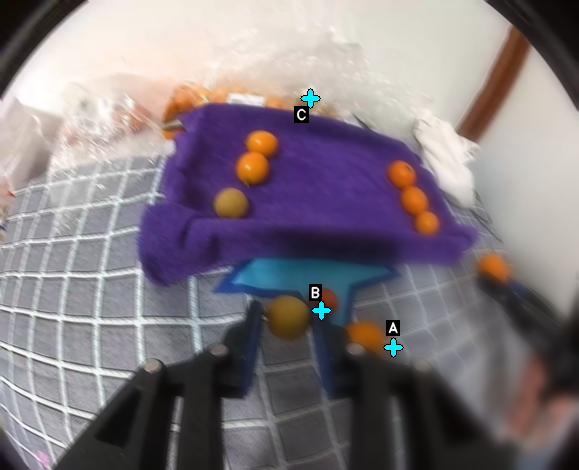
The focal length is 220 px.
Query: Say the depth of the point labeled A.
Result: approx. 166 mm
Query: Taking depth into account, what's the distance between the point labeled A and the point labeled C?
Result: approx. 383 mm
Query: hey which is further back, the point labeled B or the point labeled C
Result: the point labeled C
